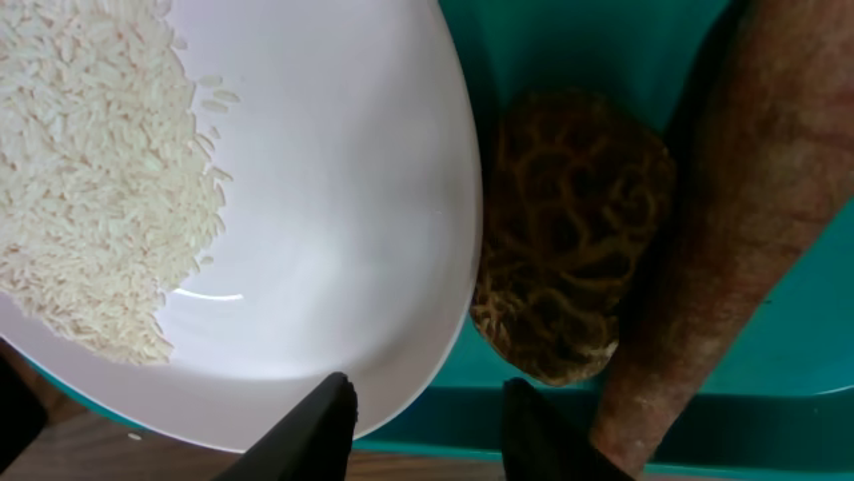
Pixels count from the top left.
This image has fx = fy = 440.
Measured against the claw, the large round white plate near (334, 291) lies left.
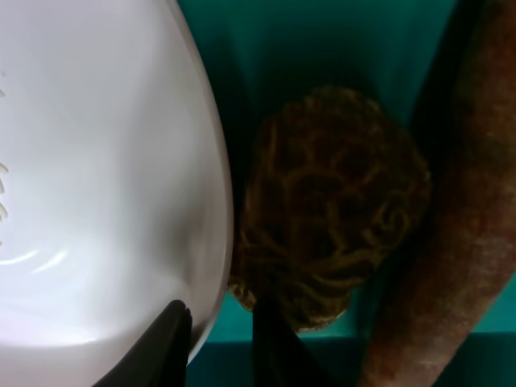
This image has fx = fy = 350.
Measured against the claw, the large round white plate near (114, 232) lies left.
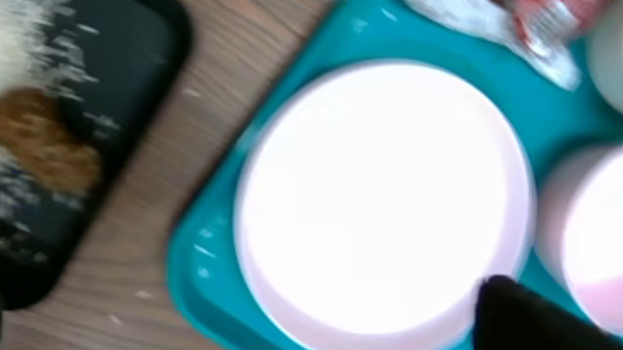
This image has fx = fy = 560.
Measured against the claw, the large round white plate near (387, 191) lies right.
